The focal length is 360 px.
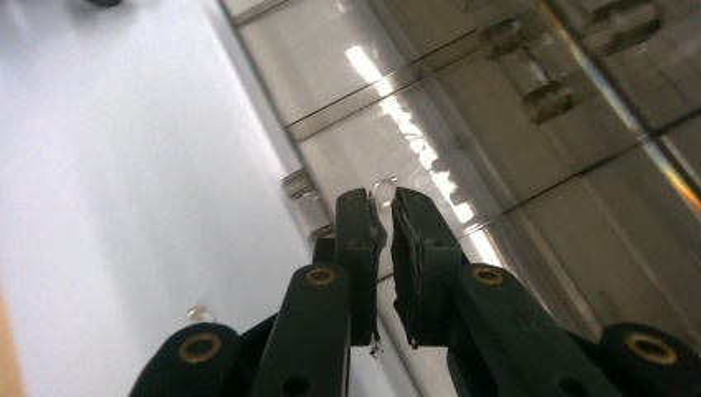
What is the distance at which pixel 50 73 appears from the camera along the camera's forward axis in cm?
18.1

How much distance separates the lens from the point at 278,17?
18.1cm

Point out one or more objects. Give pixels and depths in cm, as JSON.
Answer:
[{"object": "box lid", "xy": [496, 124], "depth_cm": 16.2}, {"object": "small latch", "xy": [300, 192], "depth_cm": 14.2}]

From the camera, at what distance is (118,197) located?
16.4cm

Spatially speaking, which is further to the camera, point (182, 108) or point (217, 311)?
point (182, 108)

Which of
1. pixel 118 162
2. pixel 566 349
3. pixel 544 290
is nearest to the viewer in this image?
pixel 566 349

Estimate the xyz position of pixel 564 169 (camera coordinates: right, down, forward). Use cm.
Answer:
(9.4, -1.2, 15.7)

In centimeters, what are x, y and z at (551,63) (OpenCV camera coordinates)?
(6.2, -4.2, 11.1)

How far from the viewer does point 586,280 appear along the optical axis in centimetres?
14.6

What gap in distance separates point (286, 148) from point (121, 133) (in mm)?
81

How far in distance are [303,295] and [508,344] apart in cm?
3.4

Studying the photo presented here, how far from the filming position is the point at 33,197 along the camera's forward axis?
0.166 metres

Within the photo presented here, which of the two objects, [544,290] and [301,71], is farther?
[301,71]

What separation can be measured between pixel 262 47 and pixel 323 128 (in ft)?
0.178

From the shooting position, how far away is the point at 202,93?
0.174m

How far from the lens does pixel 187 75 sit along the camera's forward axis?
0.177 meters

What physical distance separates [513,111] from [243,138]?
0.409ft

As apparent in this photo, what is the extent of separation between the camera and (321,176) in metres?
0.161
